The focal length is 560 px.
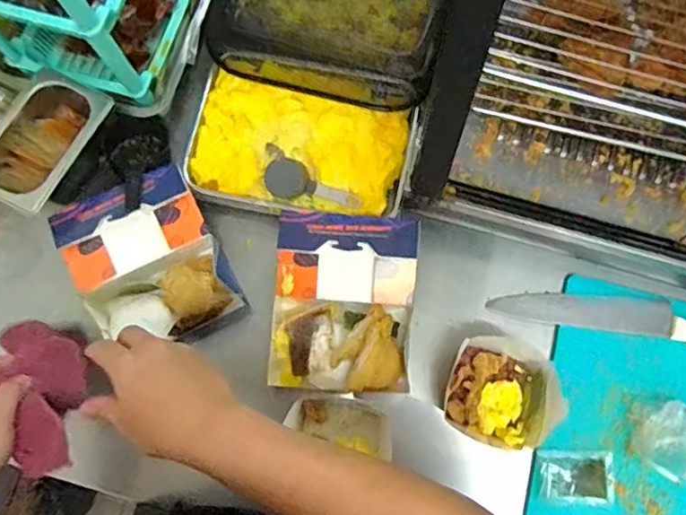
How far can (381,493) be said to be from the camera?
0.425 meters

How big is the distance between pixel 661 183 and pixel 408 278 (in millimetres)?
327

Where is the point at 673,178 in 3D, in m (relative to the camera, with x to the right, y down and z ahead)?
(0.402, -0.095, 0.660)

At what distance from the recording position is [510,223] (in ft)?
2.271

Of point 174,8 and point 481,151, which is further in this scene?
point 174,8

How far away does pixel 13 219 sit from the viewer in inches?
32.07

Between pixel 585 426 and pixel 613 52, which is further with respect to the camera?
pixel 585 426

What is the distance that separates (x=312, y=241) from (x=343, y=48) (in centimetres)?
33.0

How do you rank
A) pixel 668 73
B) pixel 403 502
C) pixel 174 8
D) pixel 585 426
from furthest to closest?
pixel 174 8 → pixel 585 426 → pixel 668 73 → pixel 403 502

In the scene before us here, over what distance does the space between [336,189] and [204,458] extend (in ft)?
1.356

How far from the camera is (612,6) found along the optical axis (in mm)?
623

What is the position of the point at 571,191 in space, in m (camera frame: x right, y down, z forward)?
(0.275, -0.079, 0.662)

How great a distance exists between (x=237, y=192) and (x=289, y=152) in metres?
0.096

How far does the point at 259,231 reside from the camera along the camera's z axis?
2.607 ft

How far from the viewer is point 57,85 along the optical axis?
76.8cm

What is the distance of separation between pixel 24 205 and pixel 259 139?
0.982 ft

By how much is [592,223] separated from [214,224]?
19.60 inches

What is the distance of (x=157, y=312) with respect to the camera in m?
0.739

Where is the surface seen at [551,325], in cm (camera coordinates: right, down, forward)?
(28.2, 9.1, 74.4)

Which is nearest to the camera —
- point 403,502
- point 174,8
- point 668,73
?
point 403,502

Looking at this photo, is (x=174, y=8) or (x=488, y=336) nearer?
(x=488, y=336)

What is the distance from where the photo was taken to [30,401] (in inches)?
23.29

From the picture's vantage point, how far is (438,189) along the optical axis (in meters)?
0.629
